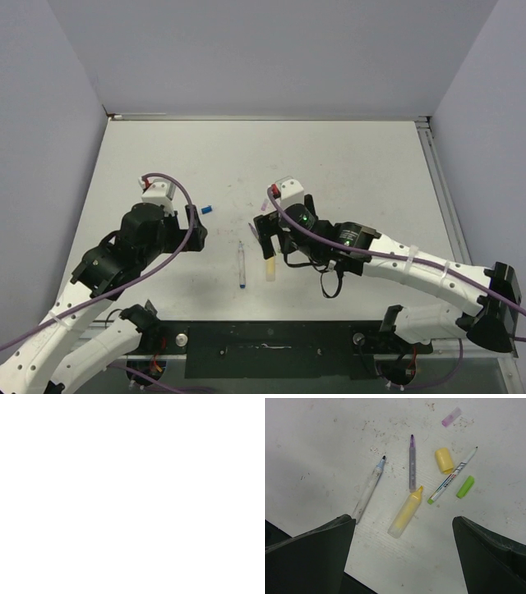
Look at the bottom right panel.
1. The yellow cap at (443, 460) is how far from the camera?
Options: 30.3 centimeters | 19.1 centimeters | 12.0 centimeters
30.3 centimeters
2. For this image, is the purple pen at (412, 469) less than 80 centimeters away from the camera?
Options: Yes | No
Yes
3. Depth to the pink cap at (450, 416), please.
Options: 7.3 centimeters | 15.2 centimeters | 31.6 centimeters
31.6 centimeters
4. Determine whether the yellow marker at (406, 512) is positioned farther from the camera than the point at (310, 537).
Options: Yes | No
Yes
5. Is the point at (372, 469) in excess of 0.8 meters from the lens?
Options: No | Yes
No
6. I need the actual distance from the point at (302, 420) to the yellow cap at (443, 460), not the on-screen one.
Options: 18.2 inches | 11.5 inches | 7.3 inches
11.5 inches
